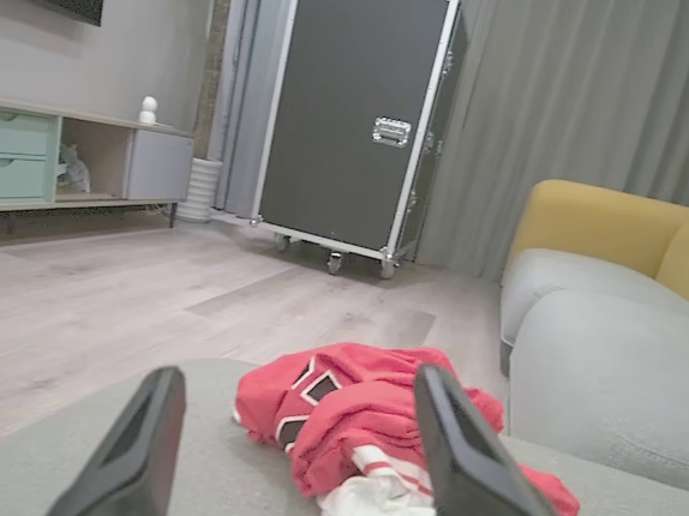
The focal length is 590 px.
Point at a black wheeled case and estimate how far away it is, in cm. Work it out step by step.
Pixel: (363, 114)
Opposite edges: (272, 107), (428, 134)
Apparent span = √((428 - 272)² + (134 - 107)²) = 158 px
Real span ≈ 72.3 cm
Distance from the camera = focal length × real span / apparent span = 590 × 72.3 / 158 = 270.0 cm
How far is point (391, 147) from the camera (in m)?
2.59
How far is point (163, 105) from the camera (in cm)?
327.6
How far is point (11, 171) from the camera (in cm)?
198.7
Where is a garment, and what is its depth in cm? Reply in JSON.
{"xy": [367, 426], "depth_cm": 32.6}
